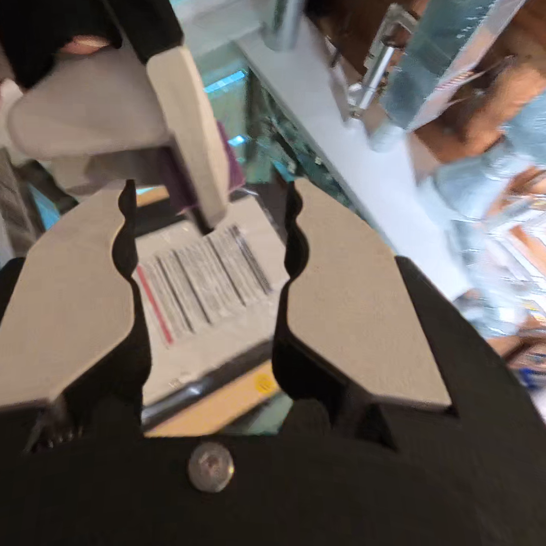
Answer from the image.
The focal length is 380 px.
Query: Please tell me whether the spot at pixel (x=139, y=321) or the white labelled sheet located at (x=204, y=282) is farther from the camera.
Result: The white labelled sheet located at (x=204, y=282).
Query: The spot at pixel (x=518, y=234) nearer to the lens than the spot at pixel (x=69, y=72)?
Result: Nope.
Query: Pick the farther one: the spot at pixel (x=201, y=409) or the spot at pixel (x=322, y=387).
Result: The spot at pixel (x=201, y=409).
